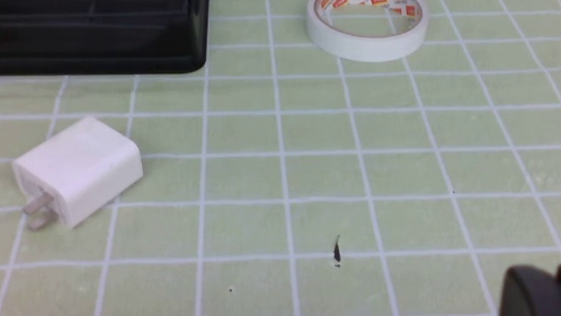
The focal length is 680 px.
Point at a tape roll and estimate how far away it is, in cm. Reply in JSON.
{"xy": [339, 43], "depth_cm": 50.0}
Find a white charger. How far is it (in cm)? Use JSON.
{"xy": [69, 176], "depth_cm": 36.4}
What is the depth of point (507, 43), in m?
0.526
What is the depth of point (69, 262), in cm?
35.6
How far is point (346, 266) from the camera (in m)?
0.363
